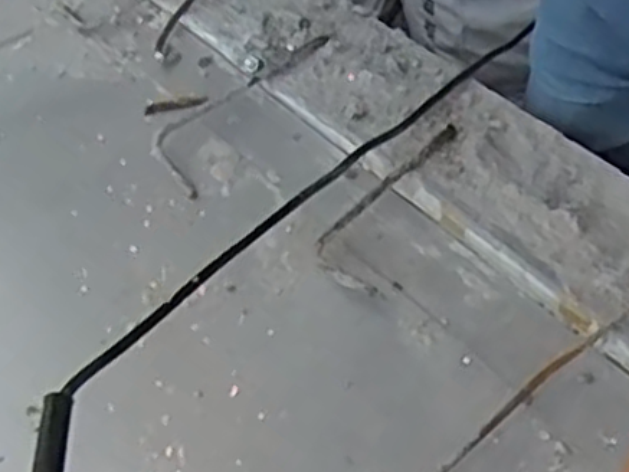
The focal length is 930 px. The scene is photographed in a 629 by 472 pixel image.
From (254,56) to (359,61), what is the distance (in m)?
0.089

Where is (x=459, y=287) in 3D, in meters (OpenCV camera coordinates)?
(0.096, 0.034, 0.609)

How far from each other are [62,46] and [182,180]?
22.2 cm

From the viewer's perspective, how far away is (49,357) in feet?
1.994

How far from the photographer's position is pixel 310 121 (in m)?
0.735

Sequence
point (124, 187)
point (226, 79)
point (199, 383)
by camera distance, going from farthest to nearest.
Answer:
point (226, 79)
point (124, 187)
point (199, 383)

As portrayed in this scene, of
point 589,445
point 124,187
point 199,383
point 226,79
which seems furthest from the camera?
point 226,79

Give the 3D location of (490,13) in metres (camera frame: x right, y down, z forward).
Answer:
(0.190, -0.241, 0.986)

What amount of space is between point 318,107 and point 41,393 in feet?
0.980

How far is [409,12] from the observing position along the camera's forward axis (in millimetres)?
1079

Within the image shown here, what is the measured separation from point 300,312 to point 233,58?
0.874 ft

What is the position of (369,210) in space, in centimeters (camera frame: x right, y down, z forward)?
(3.9, -1.8, 65.9)

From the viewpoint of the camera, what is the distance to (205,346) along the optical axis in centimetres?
59.9

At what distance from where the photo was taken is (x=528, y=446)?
0.533m

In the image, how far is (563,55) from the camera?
2.268 ft

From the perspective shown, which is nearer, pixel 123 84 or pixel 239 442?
pixel 239 442

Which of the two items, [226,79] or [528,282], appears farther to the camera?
[226,79]

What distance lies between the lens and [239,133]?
736mm

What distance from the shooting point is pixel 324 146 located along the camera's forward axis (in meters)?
0.716

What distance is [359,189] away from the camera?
68.2cm

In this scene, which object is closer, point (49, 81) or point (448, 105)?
point (448, 105)

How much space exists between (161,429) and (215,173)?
8.78 inches

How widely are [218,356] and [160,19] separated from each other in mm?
376
